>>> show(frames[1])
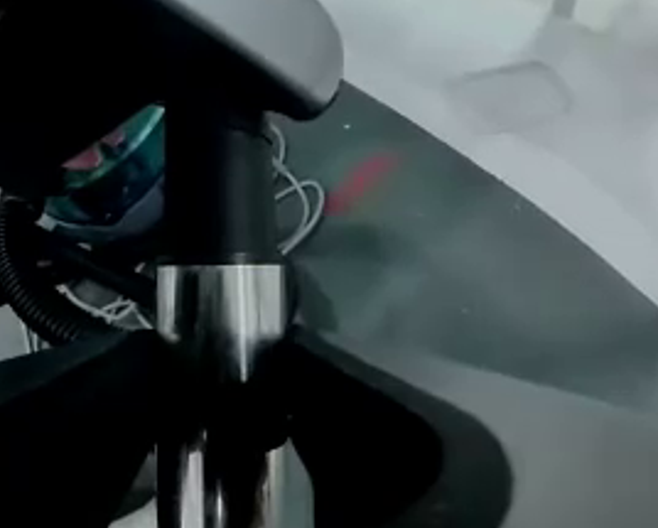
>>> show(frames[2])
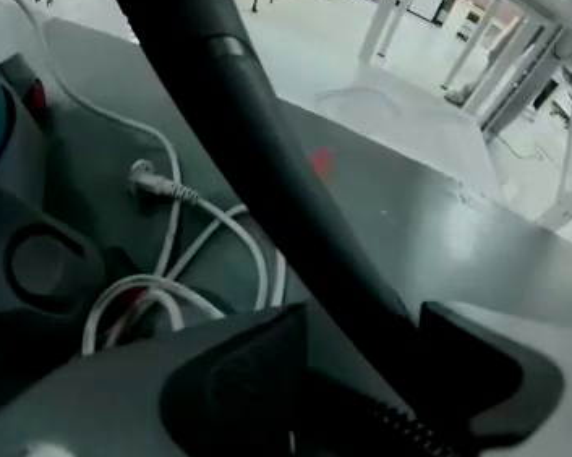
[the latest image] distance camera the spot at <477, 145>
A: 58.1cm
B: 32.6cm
A

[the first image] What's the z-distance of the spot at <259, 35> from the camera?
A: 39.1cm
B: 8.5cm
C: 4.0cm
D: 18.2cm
B

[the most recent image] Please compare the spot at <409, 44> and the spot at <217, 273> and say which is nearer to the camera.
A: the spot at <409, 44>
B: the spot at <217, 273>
B

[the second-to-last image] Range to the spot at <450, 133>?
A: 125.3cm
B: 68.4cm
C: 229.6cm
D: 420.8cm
B

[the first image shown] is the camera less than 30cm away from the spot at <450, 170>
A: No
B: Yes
A

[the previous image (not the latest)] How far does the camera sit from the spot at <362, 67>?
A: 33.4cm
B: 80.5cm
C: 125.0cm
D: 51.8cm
B

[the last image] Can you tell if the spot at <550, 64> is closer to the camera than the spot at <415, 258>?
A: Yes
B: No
B

